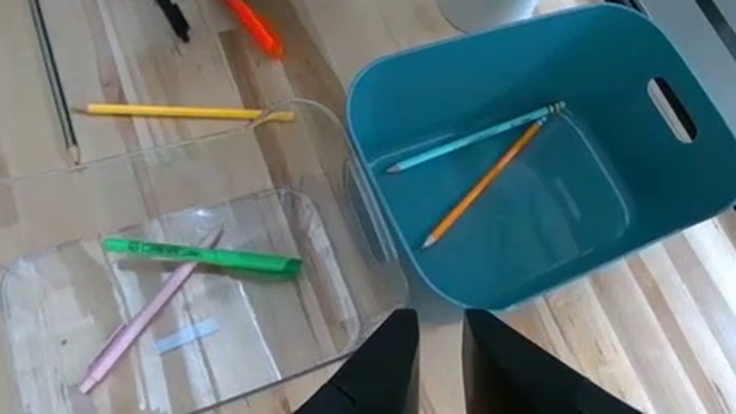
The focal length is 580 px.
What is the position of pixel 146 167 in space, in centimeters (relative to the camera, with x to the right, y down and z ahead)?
(-17.2, -3.0, 45.8)

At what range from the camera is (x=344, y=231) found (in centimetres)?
46.6

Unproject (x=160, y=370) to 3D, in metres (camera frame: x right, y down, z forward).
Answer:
(-0.143, 0.114, 0.401)

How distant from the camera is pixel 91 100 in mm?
476

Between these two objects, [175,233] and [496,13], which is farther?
[496,13]

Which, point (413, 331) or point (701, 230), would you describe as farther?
point (701, 230)

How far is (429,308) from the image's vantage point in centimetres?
37.9

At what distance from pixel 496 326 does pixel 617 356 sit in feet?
1.39

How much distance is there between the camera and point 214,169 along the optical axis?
1.534 feet

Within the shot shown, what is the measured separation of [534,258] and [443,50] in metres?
0.19

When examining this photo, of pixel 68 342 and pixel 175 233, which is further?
pixel 175 233

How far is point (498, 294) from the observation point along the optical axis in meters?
0.47

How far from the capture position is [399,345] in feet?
0.28

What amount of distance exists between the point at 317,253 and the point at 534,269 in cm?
18.3

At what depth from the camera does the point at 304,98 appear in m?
0.51

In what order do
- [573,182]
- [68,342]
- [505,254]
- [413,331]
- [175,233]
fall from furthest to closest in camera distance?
[573,182], [505,254], [175,233], [68,342], [413,331]

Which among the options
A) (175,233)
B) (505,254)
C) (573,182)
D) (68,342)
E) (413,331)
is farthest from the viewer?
(573,182)

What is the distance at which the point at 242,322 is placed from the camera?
424 millimetres

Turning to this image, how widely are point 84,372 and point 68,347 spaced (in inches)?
0.82

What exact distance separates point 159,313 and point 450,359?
21.9cm

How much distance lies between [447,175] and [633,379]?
9.03 inches

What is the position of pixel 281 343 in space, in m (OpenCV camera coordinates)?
(-0.063, 0.101, 0.422)

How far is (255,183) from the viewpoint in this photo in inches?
18.47
